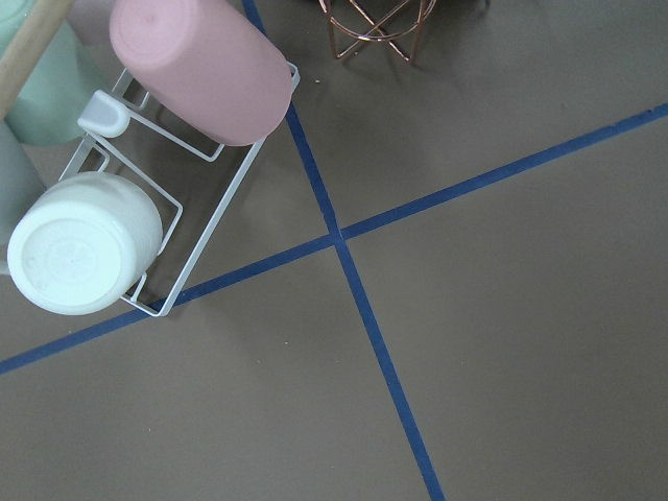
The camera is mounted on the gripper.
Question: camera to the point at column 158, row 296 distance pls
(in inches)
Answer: 15.6

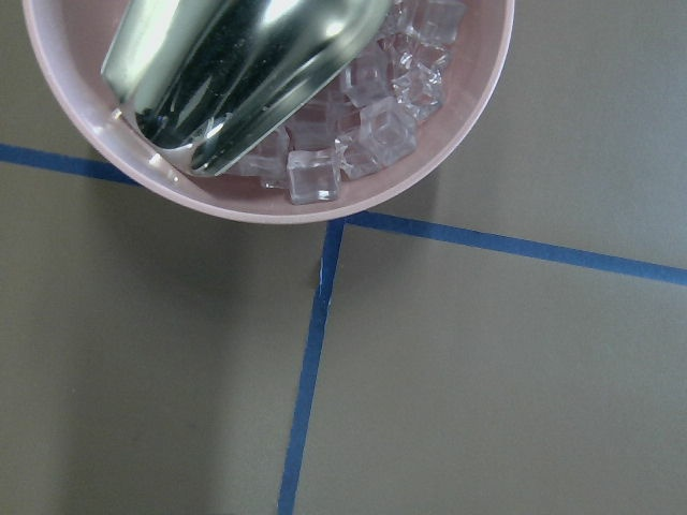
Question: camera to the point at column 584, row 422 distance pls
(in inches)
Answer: 12.4

